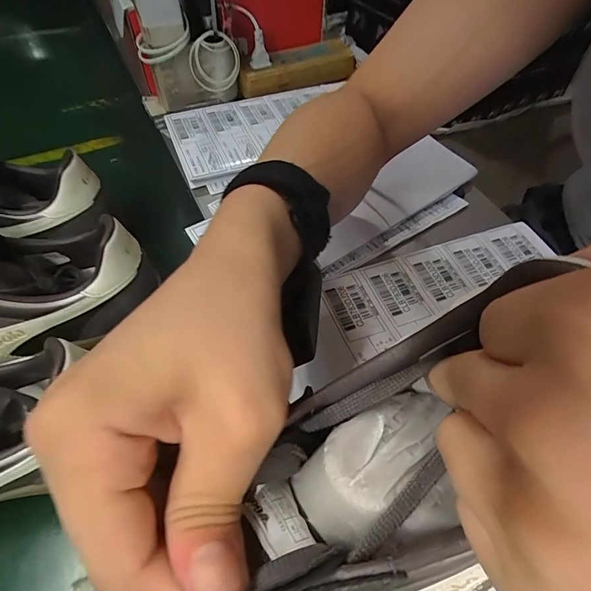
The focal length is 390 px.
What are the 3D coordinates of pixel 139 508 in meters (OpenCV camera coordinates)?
(-0.040, 0.055, 0.103)

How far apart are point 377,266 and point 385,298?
0.104 ft

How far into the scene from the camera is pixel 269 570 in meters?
0.107

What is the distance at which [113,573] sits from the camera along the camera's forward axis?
0.329ft

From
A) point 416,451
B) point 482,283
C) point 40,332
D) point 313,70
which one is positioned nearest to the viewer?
point 416,451

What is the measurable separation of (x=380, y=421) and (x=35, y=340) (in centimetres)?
26.1

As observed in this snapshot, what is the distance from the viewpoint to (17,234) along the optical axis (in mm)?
323

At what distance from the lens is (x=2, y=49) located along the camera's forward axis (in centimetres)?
69.0

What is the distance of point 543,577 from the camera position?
2.59 inches

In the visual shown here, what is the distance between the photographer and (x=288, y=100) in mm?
474

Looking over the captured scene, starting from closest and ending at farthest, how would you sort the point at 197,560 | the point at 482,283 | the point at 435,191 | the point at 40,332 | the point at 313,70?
the point at 197,560, the point at 40,332, the point at 482,283, the point at 435,191, the point at 313,70

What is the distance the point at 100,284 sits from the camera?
0.275 m

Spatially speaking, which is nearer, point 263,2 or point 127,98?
point 263,2

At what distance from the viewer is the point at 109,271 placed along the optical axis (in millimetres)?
273

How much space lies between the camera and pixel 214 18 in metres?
0.409

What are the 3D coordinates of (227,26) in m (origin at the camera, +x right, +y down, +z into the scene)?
(-0.073, -0.293, 0.427)

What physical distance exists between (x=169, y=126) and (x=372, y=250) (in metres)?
0.277

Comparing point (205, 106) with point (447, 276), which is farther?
point (205, 106)

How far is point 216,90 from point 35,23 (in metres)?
0.767

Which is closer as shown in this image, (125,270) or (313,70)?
(125,270)

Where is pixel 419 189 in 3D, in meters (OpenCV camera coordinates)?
(0.121, -0.103, 0.385)

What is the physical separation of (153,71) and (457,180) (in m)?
0.354

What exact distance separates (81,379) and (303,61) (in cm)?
50.8
